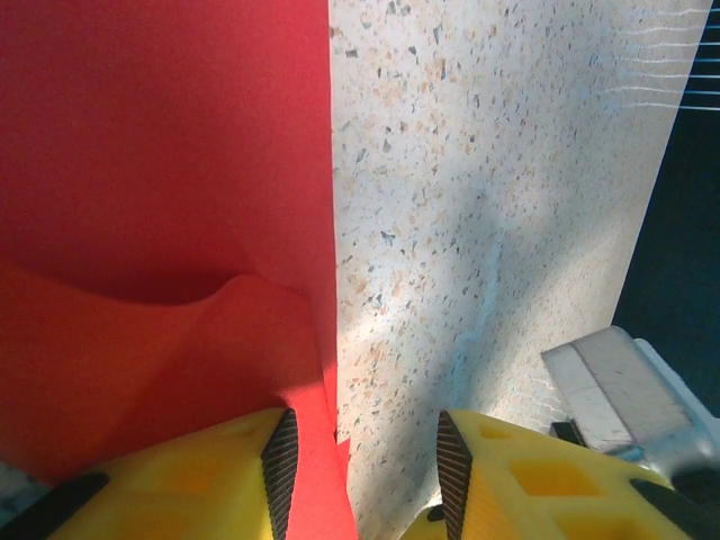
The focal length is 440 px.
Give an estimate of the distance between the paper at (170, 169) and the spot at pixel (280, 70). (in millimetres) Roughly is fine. 24 mm
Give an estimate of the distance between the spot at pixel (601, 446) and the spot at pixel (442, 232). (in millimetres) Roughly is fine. 68 mm
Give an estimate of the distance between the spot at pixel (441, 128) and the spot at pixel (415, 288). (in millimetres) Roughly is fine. 45 mm
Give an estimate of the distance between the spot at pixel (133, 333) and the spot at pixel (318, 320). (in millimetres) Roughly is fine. 41 mm
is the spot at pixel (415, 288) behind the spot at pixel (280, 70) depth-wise yes
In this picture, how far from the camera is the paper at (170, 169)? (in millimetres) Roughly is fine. 61 mm
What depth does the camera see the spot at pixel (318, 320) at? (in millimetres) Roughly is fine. 96 mm
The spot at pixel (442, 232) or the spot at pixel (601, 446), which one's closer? the spot at pixel (601, 446)
